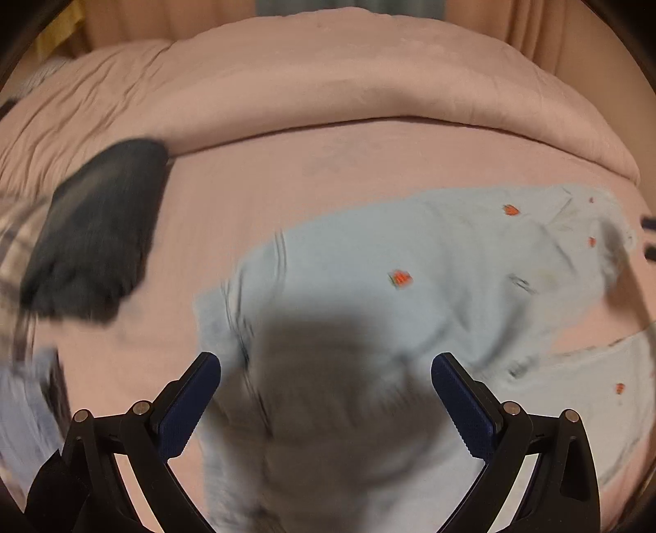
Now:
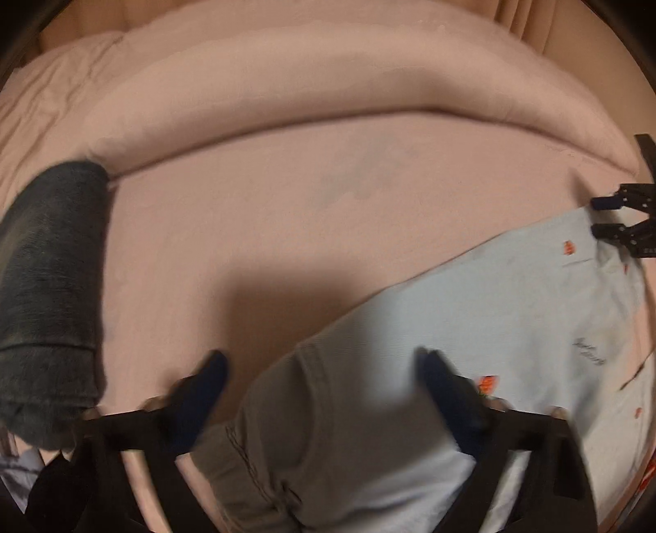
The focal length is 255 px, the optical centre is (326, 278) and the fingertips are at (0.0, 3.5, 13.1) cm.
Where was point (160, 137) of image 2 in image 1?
[210, 131]
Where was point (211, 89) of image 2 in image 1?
[245, 102]
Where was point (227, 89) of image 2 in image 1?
[256, 103]
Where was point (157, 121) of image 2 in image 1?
[208, 120]
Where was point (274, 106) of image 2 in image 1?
[286, 116]
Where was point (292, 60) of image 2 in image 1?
[298, 85]
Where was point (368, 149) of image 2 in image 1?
[346, 144]
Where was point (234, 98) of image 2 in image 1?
[261, 109]
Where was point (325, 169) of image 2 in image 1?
[314, 155]
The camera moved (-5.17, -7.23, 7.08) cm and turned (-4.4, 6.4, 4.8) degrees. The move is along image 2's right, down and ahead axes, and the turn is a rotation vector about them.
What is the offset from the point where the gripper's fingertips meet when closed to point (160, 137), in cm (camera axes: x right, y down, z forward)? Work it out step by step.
In image 1: (210, 131)
Lens distortion: too large to triangulate
Depth ≈ 15.5 cm
Right of the camera ≈ -13.9 cm
Down from the camera ≈ -11.8 cm
Offset = (right, down, depth) - fingertips = (-13.9, -11.8, 15.5) - (0.0, 3.5, 13.1) = (-13.9, -15.3, 2.4) cm
Between the fingers? no
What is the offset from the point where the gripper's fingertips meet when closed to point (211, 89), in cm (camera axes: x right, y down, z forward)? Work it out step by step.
In image 1: (245, 102)
Lens distortion: too large to triangulate
Depth ≈ 14.1 cm
Right of the camera ≈ -8.9 cm
Down from the camera ≈ -14.6 cm
Offset = (right, down, depth) - fingertips = (-8.9, -14.6, 14.1) - (0.0, 3.5, 13.1) = (-8.9, -18.1, 1.0) cm
Between the fingers? no
